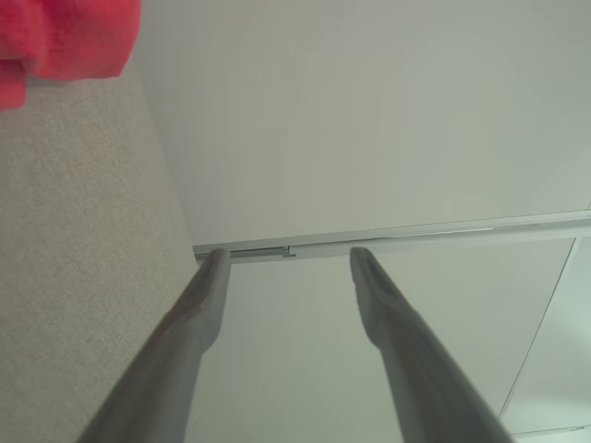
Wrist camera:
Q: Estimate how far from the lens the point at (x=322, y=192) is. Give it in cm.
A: Its depth is about 68.4 cm.
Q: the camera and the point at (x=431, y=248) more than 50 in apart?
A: no
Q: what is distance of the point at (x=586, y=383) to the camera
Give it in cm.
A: About 98.5 cm.
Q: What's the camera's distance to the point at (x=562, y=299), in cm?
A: 81.5 cm from the camera.
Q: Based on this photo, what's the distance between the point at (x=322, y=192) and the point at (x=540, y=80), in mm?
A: Roughly 485 mm in a straight line.
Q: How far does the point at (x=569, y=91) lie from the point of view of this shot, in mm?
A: About 599 mm.
